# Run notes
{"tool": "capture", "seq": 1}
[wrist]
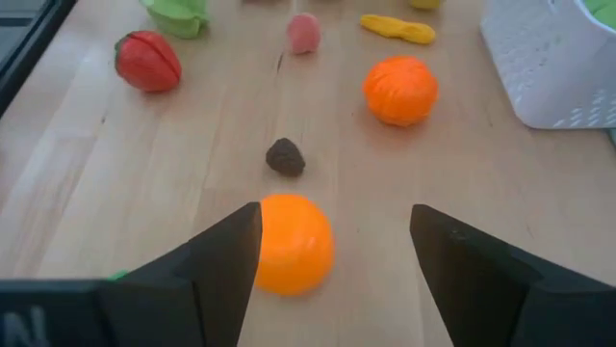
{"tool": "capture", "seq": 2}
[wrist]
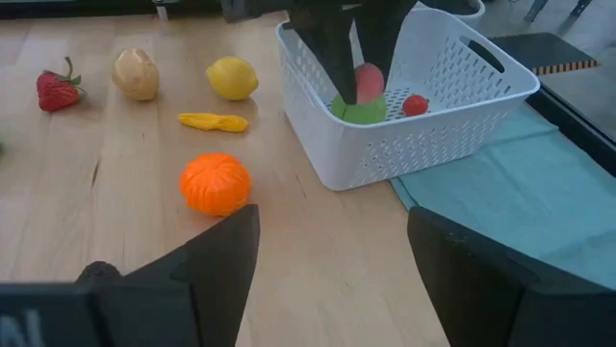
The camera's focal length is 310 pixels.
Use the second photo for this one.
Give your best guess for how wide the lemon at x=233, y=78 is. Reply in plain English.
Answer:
Roughly 1.9in.
